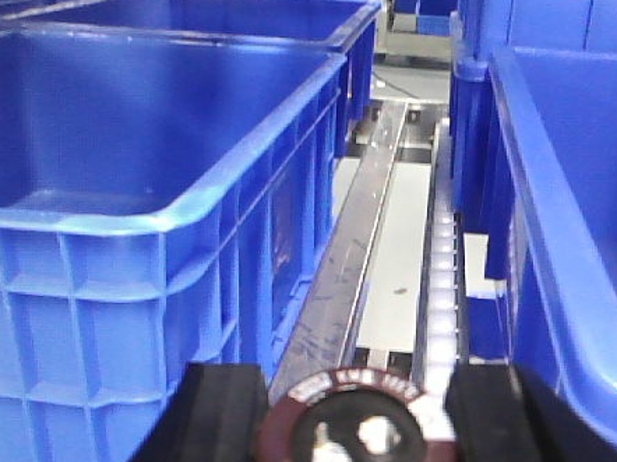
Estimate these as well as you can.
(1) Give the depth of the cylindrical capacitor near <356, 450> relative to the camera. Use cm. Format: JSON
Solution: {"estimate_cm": 9}
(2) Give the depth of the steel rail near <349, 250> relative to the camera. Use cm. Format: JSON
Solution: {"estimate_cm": 55}
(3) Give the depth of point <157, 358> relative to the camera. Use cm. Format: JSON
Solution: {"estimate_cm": 26}
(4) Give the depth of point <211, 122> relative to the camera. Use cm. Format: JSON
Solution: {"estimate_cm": 64}
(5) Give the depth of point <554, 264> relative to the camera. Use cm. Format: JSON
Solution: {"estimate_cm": 21}
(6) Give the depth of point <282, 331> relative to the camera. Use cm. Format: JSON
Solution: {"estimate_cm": 45}
